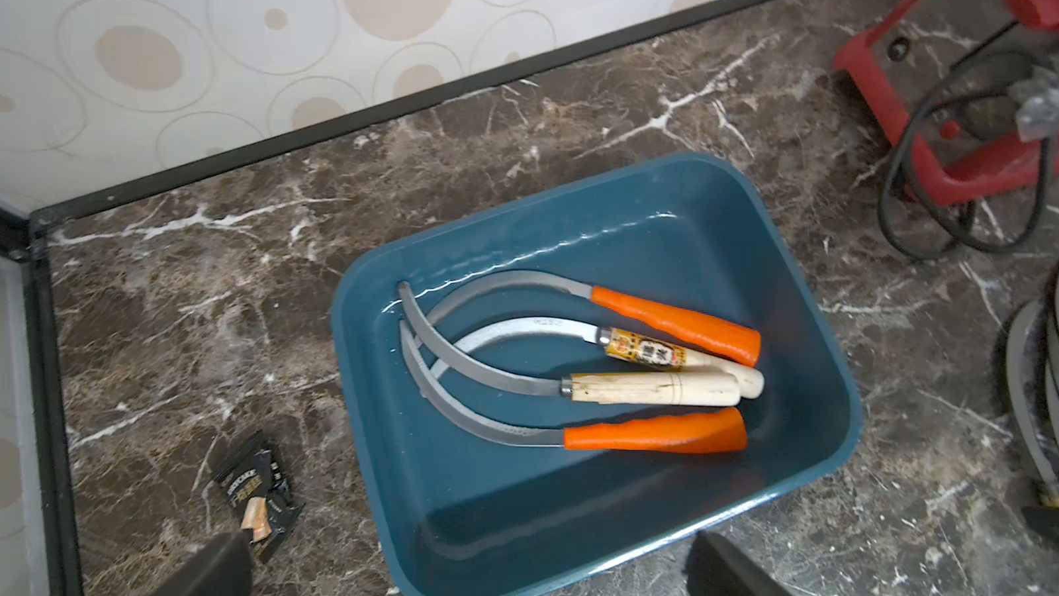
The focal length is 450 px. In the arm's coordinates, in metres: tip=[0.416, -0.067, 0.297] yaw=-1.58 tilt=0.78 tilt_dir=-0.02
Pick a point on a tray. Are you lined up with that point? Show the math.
Tray: at (500, 524)
Where the gripper would land if it went straight down: (470, 483)
Offset right in the picture: about 0.022 m
Offset up in the picture: about -0.028 m
Picture right, in the arm's axes = (cos(yaw), sin(yaw)) = (cos(-1.58), sin(-1.58)) = (-0.009, -1.000)
Picture up, in the arm's axes = (-sin(yaw), cos(yaw)) = (1.000, -0.009)
Move = offset right * picture right + offset up * picture up = 0.022 * (-0.009, -1.000) + (-0.028) * (1.000, -0.009) = (-0.028, -0.022) m
Target = tip + move = (0.416, -0.067) + (-0.028, -0.022) = (0.388, -0.089) m
Length of the move = sqrt((-0.028)^2 + (-0.022)^2) = 0.036 m
Lined up (within 0.02 m)? 0.036 >= 0.02, so no
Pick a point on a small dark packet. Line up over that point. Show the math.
Small dark packet: at (248, 477)
Where the gripper would land if it went straight down: (470, 483)
Offset right in the picture: about -0.172 m
Offset up in the picture: about 0.007 m
Picture right, in the arm's axes = (cos(yaw), sin(yaw)) = (cos(-1.58), sin(-1.58)) = (-0.009, -1.000)
Picture up, in the arm's axes = (-sin(yaw), cos(yaw)) = (1.000, -0.009)
Move = offset right * picture right + offset up * picture up = -0.172 * (-0.009, -1.000) + 0.007 * (1.000, -0.009) = (0.009, 0.172) m
Target = tip + move = (0.416, -0.067) + (0.009, 0.172) = (0.425, 0.105) m
Length of the move = sqrt(0.009^2 + 0.172^2) = 0.172 m
Lined up already (within 0.02 m)? 0.172 >= 0.02, so no
